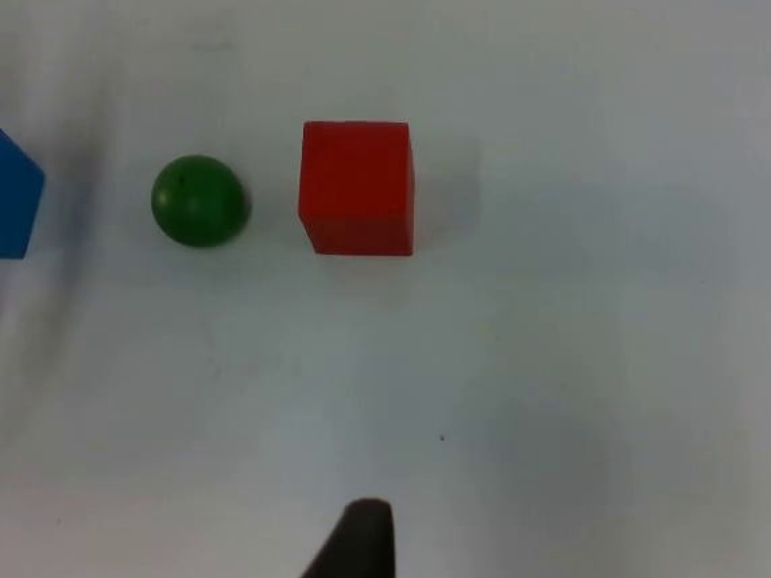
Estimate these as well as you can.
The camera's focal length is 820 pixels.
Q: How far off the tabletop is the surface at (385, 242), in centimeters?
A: 2.0 centimeters
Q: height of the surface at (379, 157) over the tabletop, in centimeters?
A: 5.5 centimeters
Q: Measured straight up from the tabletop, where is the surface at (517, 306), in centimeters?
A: 0.0 centimeters
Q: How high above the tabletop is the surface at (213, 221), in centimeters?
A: 2.9 centimeters
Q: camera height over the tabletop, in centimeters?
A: 37.5 centimeters
